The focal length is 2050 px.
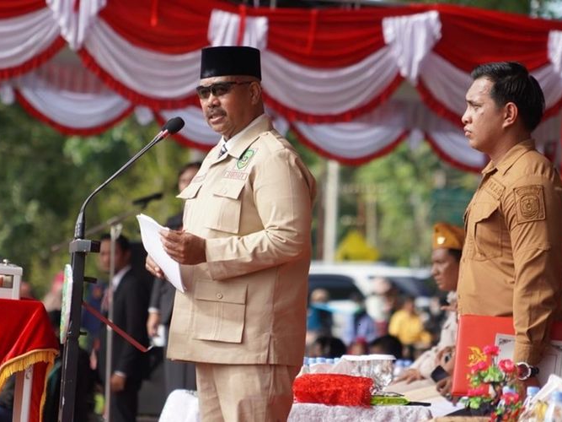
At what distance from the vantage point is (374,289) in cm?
3707

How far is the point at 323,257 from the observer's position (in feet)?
226

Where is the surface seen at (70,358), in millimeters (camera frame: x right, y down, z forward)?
(-837, 584, 8133)

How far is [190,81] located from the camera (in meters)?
14.3

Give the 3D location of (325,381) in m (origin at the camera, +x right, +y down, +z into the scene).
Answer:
(0.21, 0.81, 9.68)

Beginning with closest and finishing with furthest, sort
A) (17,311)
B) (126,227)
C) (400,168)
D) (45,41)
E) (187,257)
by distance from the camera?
(187,257) → (17,311) → (45,41) → (126,227) → (400,168)

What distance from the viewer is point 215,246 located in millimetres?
7596

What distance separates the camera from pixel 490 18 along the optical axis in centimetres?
1450

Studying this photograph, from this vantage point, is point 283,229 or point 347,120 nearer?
point 283,229

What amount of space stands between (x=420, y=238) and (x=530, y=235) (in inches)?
2438

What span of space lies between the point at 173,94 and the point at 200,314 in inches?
267

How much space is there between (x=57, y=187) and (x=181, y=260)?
29.5 meters

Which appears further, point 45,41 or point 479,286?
point 45,41

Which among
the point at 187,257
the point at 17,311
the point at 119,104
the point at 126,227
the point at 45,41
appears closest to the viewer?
the point at 187,257

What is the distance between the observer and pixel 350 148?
2043 centimetres

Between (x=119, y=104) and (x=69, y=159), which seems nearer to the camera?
(x=119, y=104)

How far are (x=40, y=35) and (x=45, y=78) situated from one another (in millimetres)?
3201

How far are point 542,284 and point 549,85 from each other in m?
7.46

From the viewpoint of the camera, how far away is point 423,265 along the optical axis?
70667 millimetres

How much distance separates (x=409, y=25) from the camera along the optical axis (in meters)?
14.1

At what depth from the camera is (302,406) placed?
947 cm

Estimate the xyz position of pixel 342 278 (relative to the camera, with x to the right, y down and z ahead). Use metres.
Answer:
(1.17, 1.29, 38.82)

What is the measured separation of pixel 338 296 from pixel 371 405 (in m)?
29.4
